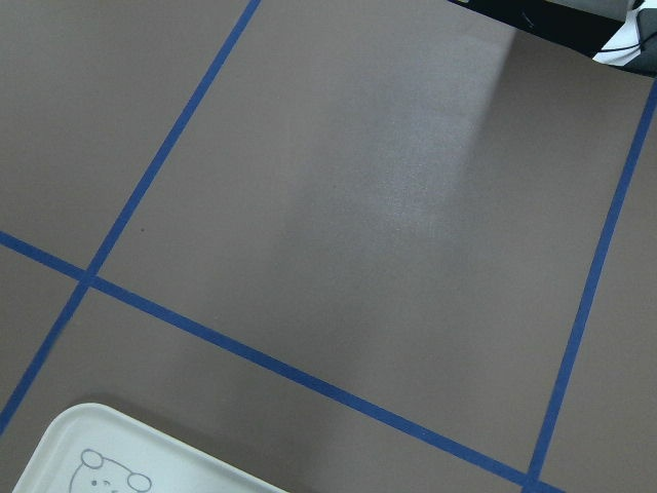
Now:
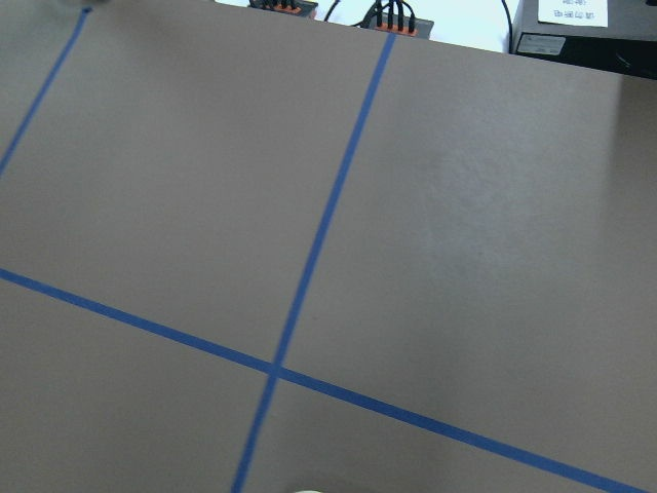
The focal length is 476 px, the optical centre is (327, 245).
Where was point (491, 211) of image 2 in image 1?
[353, 144]
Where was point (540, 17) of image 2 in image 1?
out of view
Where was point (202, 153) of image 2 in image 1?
[49, 25]
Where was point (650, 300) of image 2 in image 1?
[486, 258]
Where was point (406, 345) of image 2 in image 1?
[235, 270]
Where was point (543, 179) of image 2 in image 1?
[413, 121]
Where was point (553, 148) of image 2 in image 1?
[430, 91]
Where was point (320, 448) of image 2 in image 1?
[121, 364]
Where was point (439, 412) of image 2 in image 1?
[255, 341]
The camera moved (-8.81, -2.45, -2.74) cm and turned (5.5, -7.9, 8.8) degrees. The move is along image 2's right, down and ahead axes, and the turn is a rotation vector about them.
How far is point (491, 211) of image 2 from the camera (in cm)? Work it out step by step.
Same point in image 1: (353, 144)
Lens distortion: small
Corrected for the turn = (353, 144) rotated by (-5.5, 7.9, -8.8) degrees = (406, 182)
Shift in x = 406 - 491 = -85 px
Pixels from centre = 406 - 327 = 79 px
Depth = (focal length * move right - pixels from centre * move ahead) / shift = (476 * (-8.81) - 79 * (-2.74)) / (-85) = (-4193.56 - (-216.46)) / (-85) = -3977.1 / (-85) = 46.8 cm
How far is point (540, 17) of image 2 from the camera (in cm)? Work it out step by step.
Same point in image 1: out of view, so can't triangulate
Estimated depth: about 57.1 cm
